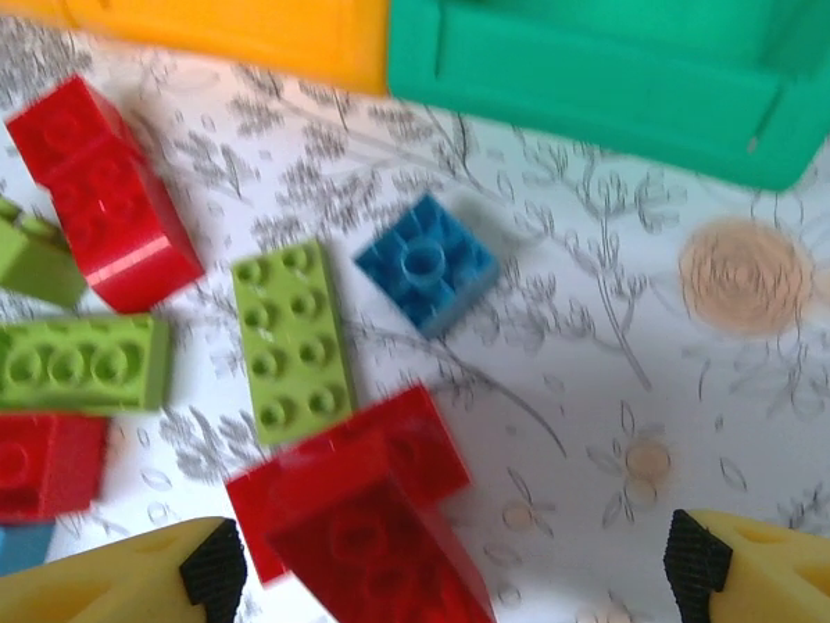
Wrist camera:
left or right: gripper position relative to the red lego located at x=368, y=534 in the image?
Right.
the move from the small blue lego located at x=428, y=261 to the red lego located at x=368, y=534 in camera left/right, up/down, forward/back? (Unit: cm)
Left by 1.2 cm, down by 6.7 cm, back by 4.7 cm.
